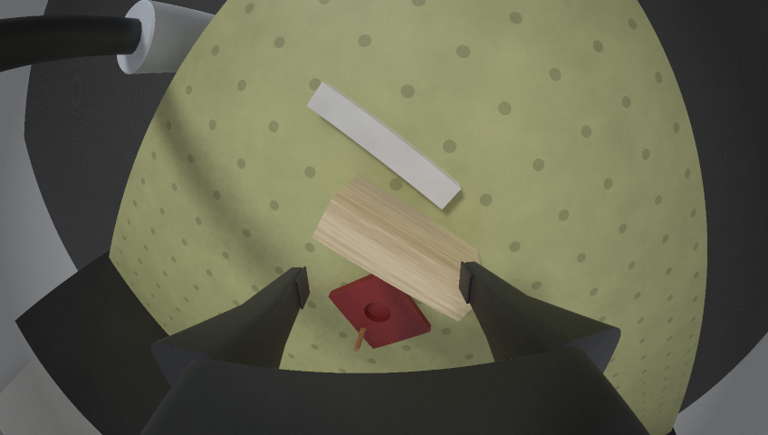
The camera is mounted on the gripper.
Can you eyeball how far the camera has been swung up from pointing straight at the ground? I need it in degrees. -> 25
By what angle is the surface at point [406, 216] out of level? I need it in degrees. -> 90
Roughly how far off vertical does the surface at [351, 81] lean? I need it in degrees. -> 90
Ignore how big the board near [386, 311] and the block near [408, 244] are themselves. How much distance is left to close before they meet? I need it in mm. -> 27
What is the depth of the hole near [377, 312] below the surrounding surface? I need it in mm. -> 8
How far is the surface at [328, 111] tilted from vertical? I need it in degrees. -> 90
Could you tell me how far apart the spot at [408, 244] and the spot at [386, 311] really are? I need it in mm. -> 125
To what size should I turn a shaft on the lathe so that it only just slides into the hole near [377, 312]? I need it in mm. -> 26
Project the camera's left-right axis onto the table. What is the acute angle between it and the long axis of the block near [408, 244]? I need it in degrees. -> 30
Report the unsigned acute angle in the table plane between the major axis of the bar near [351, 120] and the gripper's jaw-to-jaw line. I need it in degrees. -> 38
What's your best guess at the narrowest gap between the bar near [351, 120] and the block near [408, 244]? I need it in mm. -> 16
